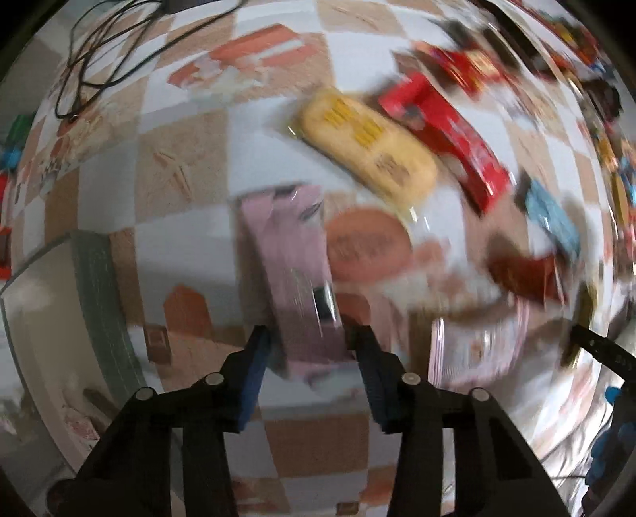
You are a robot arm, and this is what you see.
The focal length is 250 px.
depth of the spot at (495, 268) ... 11 cm
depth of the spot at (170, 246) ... 11 cm
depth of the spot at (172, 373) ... 11 cm
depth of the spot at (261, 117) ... 10 cm
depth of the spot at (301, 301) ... 11 cm
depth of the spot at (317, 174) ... 11 cm
